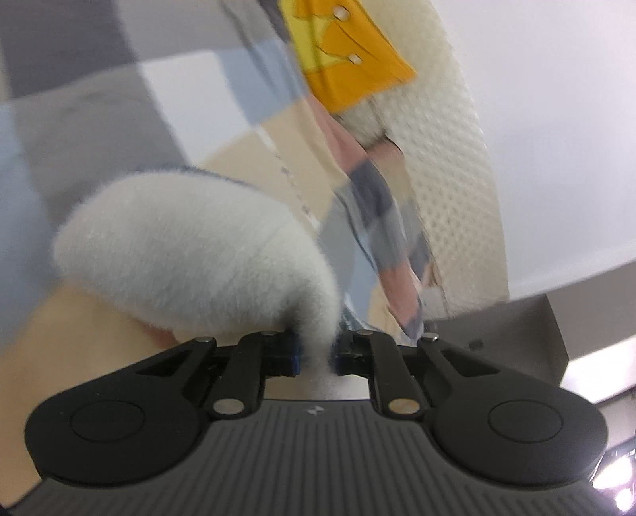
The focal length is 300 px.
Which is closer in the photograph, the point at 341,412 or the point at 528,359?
the point at 341,412

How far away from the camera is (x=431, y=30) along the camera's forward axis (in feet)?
2.71

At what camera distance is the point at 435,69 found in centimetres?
90.9

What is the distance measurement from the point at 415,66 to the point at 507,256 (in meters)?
1.04

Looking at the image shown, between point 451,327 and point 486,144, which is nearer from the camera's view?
point 486,144

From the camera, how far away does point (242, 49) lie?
52.7 centimetres

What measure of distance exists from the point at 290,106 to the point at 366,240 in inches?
17.94

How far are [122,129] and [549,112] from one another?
146.8 cm

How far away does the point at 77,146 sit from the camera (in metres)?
0.20

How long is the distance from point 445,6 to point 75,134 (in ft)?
4.16

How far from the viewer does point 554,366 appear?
121.9 cm

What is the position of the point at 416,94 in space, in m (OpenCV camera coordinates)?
(0.355, -0.574, 0.976)

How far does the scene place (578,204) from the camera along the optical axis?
110.2 centimetres

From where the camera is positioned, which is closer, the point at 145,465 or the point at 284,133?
the point at 145,465

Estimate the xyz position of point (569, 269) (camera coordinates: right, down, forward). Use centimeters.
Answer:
(143.7, 11.6, 130.0)

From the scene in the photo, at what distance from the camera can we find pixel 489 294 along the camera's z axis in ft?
4.69

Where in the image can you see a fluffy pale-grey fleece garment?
[190,254]

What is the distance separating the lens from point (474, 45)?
0.88 metres
